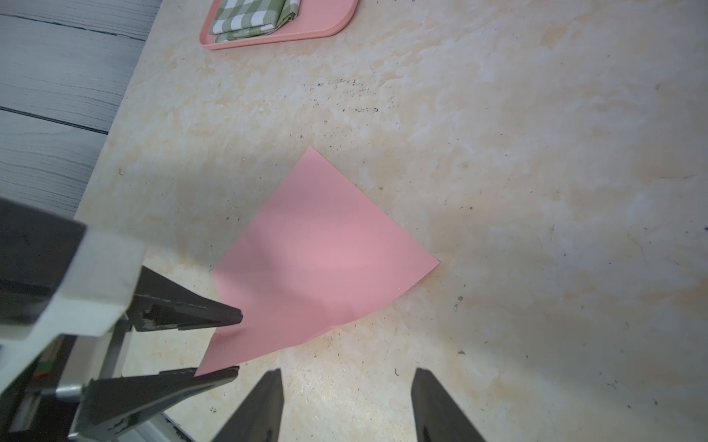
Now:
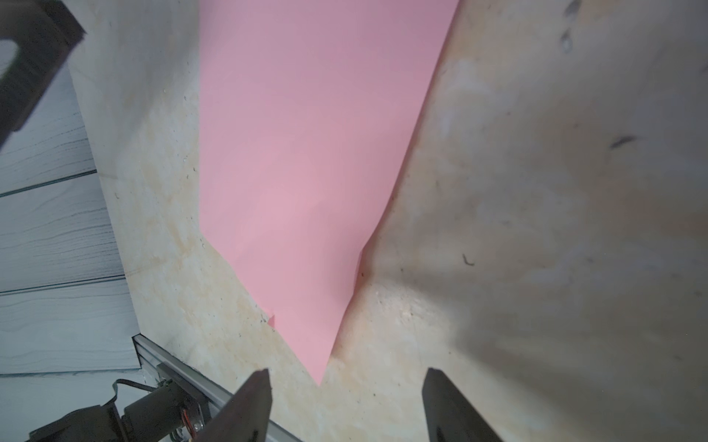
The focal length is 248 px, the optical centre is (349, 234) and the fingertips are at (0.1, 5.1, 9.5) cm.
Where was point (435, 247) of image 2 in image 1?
[384, 358]
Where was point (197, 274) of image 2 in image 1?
[186, 286]
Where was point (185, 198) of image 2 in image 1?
[214, 229]
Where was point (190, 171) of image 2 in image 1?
[233, 217]
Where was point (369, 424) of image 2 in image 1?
out of view
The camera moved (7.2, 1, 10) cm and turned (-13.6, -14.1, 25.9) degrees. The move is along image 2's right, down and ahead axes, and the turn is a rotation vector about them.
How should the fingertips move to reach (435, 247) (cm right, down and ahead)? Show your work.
In image 1: (384, 358)
Lens distortion: small, but non-square pixels can throw off triangulation
Estimated depth ≈ 10.2 cm
Right of the camera = (x - centre x) · depth / focal length = (435 - 349) · 10.2 / 248 = 3.5 cm
Down from the camera = (y - centre y) · depth / focal length = (247 - 234) · 10.2 / 248 = 0.5 cm
From the fingertips = (right, down, depth) - fingertips = (3.5, 0.5, 10.2) - (0.1, 5.1, 9.5) = (3.4, -4.6, 0.7) cm
Would closing now pinch that exact spot? no
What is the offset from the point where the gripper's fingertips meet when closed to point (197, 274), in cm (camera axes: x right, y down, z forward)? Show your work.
In image 1: (186, 286)
Lens distortion: small
Corrected for the turn = (186, 286) rotated by (13.6, 14.1, -25.9) degrees = (286, 269)
Disparity in x = 286 - 197 = 89 px
Pixels from centre = 286 - 349 = -63 px
Depth = (focal length · move right - pixels from centre · move ahead) / disparity = (248 · 7.2 - (-63) · 10) / 89 = (1785.6 - (-630)) / 89 = 2415.6 / 89 = 27.1 cm
Right of the camera ≈ -16.5 cm
Down from the camera ≈ 4.1 cm
From the fingertips = (right, down, depth) - fingertips = (-16.5, 4.1, 27.1) - (0.1, 5.1, 9.5) = (-16.6, -1.0, 17.6) cm
Would closing now pinch that exact spot? no
